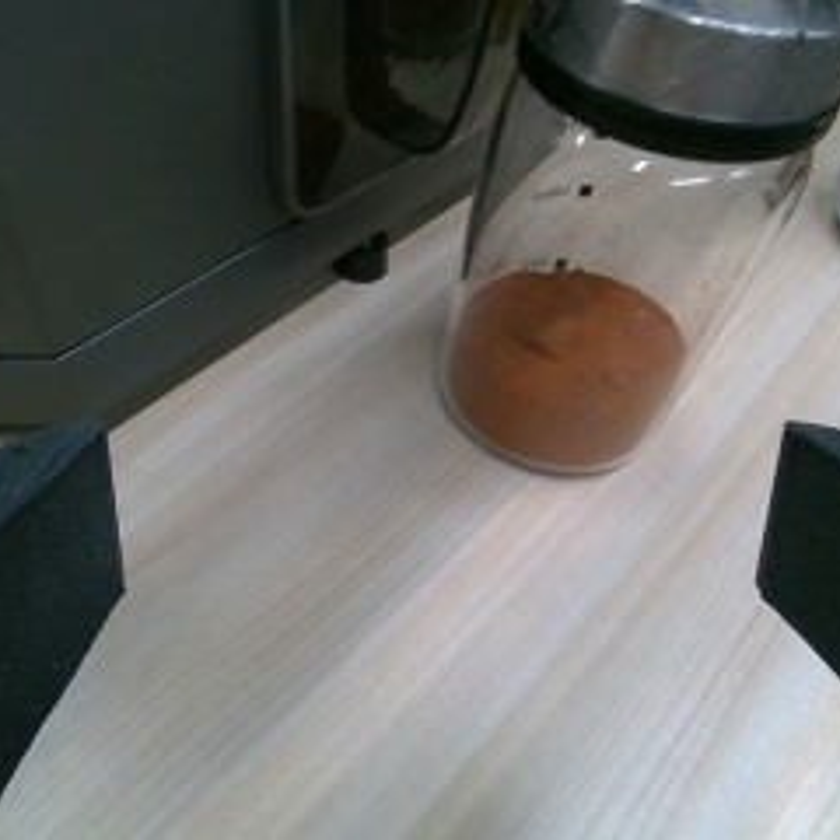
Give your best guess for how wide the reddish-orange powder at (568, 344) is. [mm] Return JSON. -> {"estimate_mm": 49}
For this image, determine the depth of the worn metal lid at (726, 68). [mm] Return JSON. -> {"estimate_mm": 112}
